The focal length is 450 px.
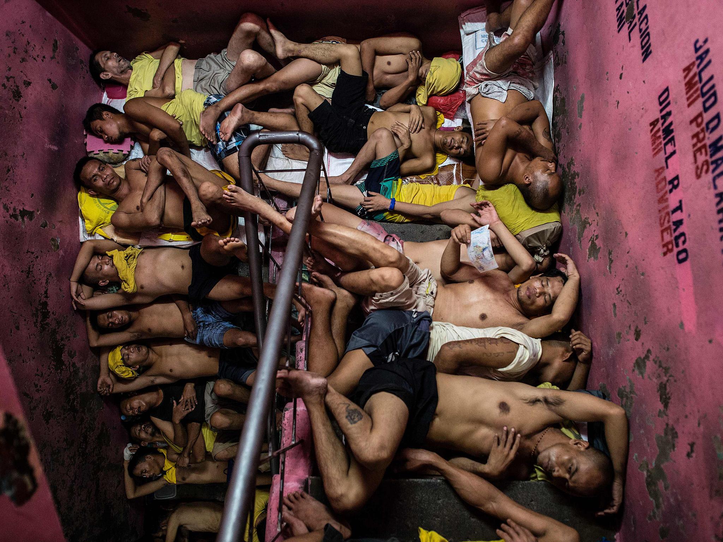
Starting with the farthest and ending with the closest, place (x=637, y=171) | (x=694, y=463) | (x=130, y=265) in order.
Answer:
(x=130, y=265)
(x=637, y=171)
(x=694, y=463)

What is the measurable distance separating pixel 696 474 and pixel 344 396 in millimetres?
1605

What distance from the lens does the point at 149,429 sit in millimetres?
4211

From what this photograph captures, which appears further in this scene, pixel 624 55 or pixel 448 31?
pixel 448 31

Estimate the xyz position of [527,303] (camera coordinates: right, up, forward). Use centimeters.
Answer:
(114, -22, 310)

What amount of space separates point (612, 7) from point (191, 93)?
3404 millimetres

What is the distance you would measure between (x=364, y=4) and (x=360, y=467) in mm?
3811

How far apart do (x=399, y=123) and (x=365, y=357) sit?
7.34 ft

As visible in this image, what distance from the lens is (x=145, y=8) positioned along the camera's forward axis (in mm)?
4066

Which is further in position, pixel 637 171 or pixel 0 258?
pixel 0 258

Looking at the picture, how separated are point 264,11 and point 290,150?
125 centimetres

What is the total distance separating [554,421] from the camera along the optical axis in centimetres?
264

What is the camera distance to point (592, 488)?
7.80 feet

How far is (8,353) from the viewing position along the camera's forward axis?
312cm

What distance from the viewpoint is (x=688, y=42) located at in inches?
80.6

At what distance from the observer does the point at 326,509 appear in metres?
2.33

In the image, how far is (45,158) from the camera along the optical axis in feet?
12.0

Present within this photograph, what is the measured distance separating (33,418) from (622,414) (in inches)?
154

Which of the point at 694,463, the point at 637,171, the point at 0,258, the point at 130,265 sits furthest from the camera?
the point at 130,265

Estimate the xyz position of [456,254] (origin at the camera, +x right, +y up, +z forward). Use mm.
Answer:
(678, 115, 3234)

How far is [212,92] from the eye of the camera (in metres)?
4.31

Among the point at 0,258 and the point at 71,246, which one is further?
the point at 71,246

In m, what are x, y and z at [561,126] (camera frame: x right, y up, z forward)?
(1.54, 1.11, 3.48)
